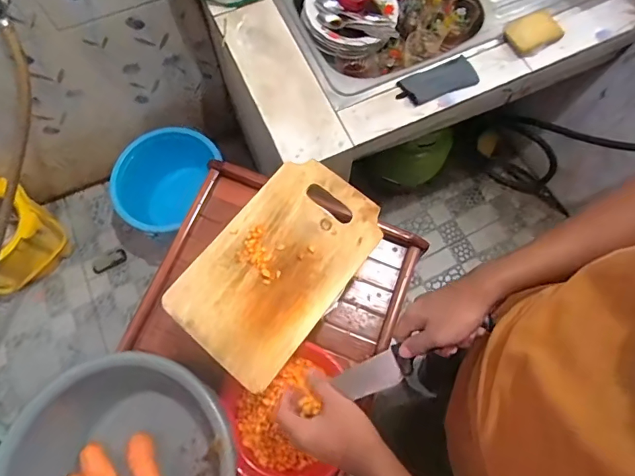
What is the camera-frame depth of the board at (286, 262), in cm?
61.9
